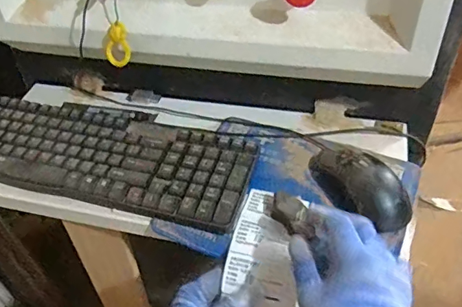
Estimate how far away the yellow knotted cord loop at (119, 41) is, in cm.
54.3
